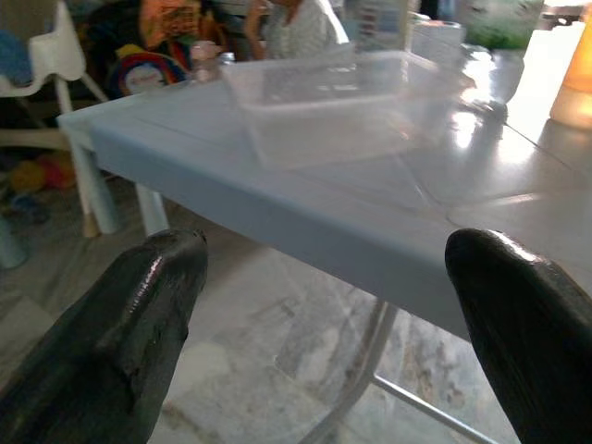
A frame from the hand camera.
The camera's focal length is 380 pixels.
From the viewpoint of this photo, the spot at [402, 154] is 267 mm away.
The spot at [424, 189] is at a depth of 227 mm.
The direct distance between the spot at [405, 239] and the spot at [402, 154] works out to 100 mm.
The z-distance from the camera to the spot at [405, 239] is 186 mm.
